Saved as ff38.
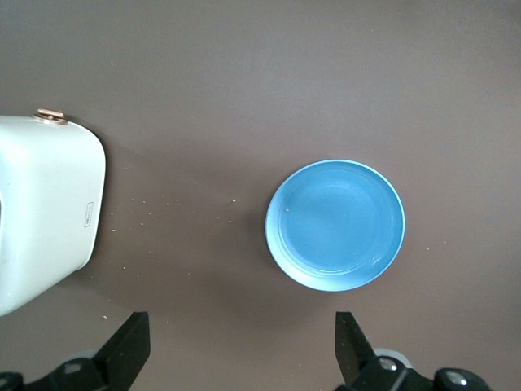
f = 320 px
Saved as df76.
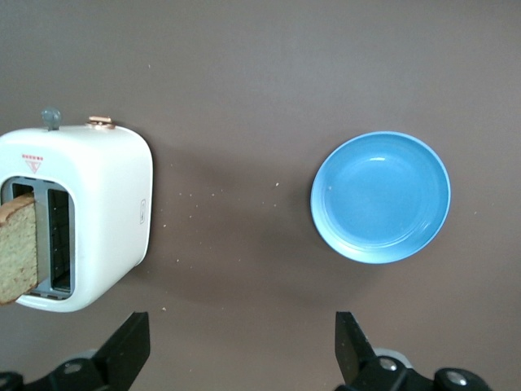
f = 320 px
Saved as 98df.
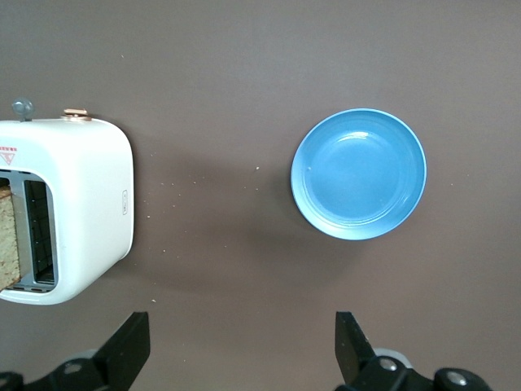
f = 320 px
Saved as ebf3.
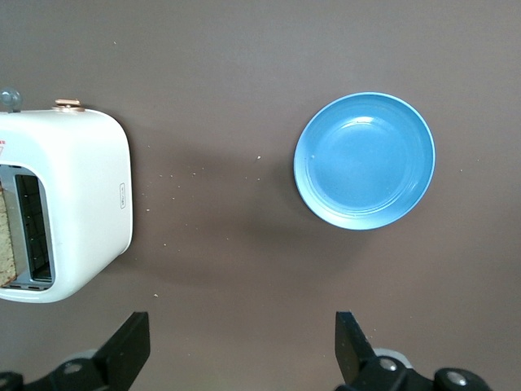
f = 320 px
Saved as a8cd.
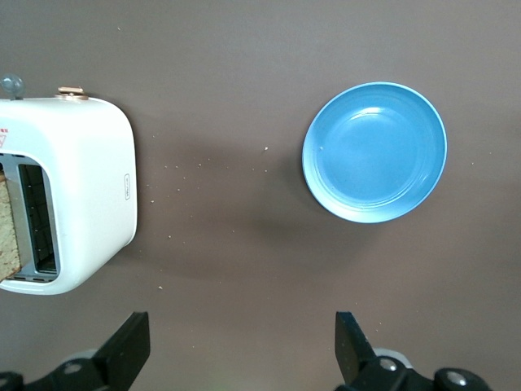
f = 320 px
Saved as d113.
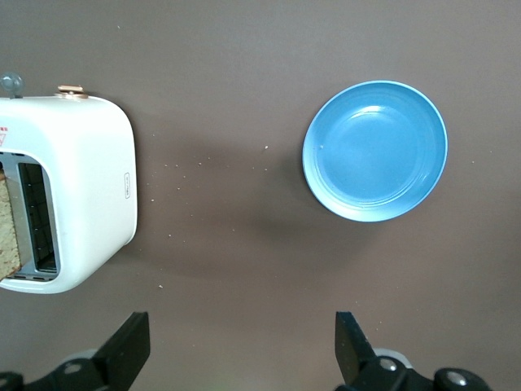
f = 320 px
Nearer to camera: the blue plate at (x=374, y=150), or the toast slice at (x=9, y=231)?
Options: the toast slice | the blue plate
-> the toast slice
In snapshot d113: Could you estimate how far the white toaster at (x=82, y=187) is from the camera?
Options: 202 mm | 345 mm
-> 345 mm
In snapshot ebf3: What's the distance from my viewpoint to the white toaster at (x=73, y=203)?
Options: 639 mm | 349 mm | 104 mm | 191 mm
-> 349 mm
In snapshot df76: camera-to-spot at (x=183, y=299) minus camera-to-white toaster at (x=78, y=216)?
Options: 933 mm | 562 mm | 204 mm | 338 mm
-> 204 mm
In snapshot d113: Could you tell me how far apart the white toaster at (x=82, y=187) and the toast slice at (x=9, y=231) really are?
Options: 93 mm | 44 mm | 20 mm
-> 93 mm
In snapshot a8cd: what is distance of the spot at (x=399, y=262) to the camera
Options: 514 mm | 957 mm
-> 514 mm
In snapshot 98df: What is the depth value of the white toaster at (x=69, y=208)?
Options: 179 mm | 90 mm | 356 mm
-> 356 mm
